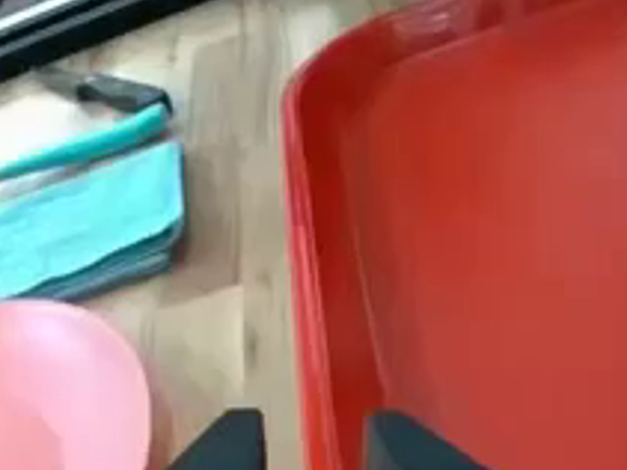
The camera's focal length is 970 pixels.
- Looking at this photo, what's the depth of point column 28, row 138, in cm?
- roughly 61.0 centimeters
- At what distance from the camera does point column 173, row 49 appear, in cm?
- roughly 65.4 centimeters
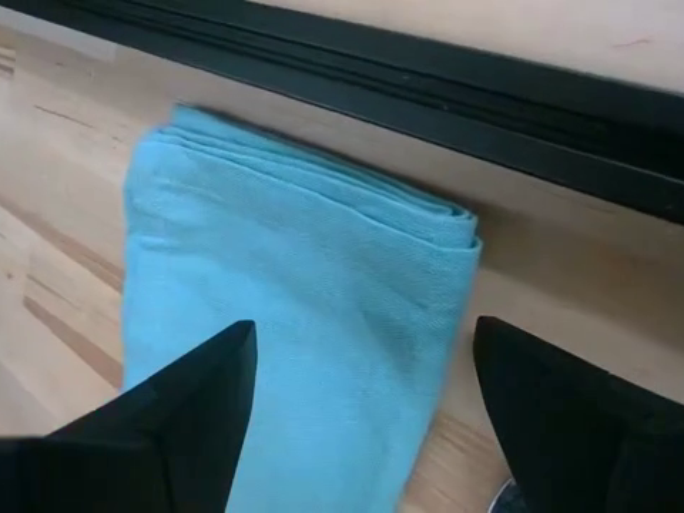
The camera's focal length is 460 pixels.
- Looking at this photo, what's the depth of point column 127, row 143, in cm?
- roughly 17.6 centimeters
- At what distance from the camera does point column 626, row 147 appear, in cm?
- roughly 9.0 centimeters
